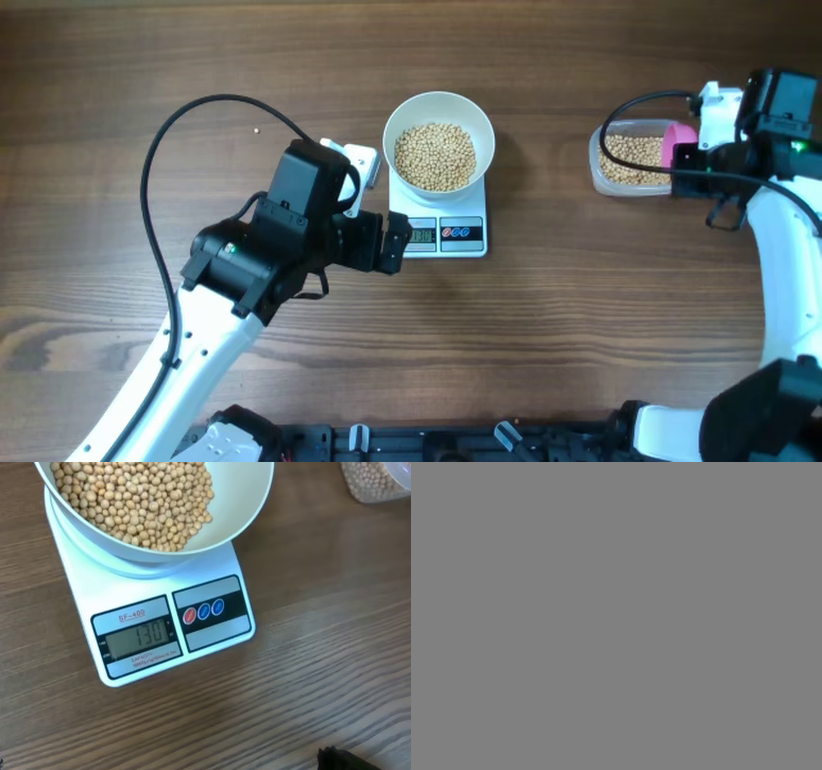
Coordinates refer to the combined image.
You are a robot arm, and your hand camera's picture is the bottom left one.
Project the fingertip-to-display near (137, 638) vector onto the approach axis: how long is it? No need to be exact.
Answer: around 19 centimetres
